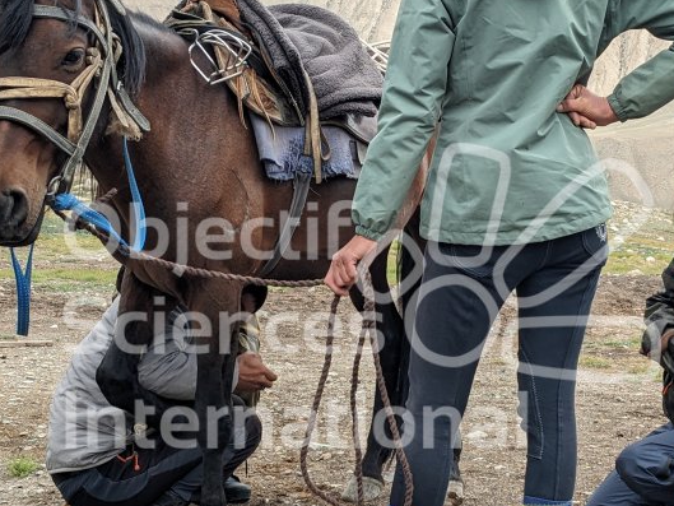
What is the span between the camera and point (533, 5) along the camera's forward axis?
2.96 meters

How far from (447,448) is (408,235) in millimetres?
2351

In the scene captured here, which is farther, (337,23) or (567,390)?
(337,23)

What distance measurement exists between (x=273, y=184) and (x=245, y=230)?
0.28 m

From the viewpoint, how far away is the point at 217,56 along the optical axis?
4308 mm

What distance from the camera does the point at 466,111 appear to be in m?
3.03

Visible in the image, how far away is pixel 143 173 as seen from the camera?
4074 millimetres

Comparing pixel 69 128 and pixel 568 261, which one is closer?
pixel 568 261

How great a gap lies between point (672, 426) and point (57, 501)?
278 centimetres

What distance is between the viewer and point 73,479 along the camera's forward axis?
411cm

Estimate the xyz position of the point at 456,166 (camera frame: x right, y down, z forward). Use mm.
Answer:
(344, -248, 2980)

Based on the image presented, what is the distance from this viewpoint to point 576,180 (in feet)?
9.87

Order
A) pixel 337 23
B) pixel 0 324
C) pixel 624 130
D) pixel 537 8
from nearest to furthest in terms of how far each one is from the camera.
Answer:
pixel 537 8 → pixel 337 23 → pixel 0 324 → pixel 624 130

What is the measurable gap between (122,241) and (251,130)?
72 centimetres

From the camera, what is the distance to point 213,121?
4183mm

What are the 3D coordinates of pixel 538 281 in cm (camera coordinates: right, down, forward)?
(61, 9, 314)

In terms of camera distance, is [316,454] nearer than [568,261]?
No

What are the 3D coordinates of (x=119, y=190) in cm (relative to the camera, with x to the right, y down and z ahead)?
(-86, -24, 411)

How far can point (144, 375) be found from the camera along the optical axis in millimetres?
4140

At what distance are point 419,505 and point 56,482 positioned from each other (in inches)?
68.8

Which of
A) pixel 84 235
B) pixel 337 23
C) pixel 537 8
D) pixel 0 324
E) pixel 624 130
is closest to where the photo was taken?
pixel 537 8

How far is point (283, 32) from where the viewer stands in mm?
4491

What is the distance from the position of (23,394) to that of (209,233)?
3270 mm
